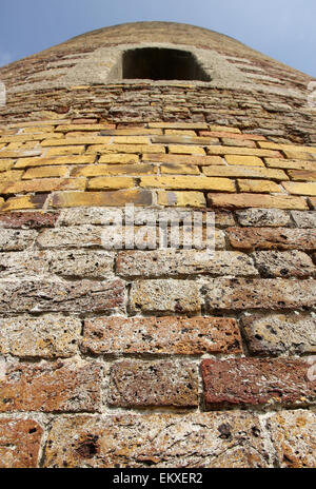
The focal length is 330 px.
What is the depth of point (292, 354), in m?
0.483
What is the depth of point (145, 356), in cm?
47.3
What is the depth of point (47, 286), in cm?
54.4
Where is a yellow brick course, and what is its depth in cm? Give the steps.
Position in the image: (101, 198)
Endpoints: (52, 200), (151, 196)
Apparent size = sqrt((151 - 52)^2 + (200 - 196)^2) = 99 px
Physical size ≈ 20.2 cm
Distance = focal length * physical size / apparent size = 330 * 20.2 / 99 = 67.3 cm
